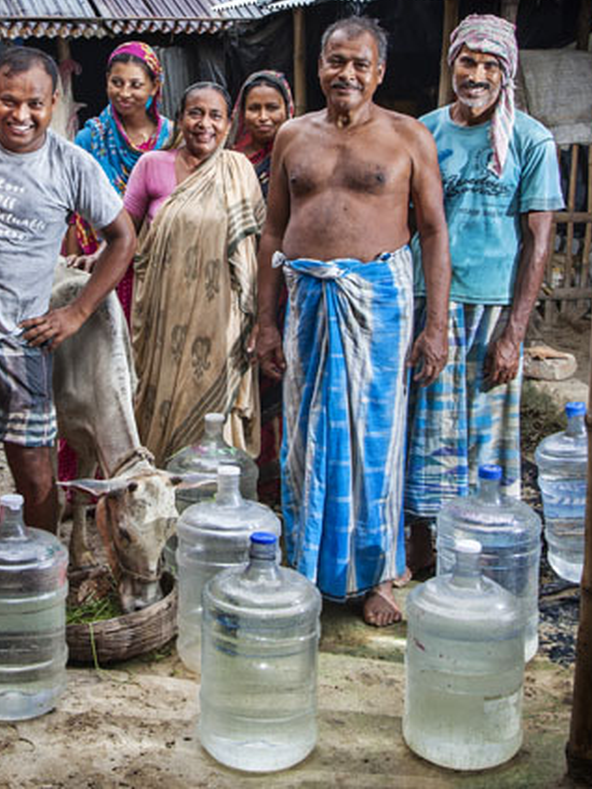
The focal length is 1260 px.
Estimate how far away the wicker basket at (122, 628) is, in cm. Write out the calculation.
Edge pixels: (68, 658), (177, 606)
Physical size ≈ 39.8 cm
Size in pixels = √((177 - 68)² + (658 - 606)²) = 121 px
Depth = focal length × physical size / size in pixels = 1260 × 39.8 / 121 = 414.4 cm
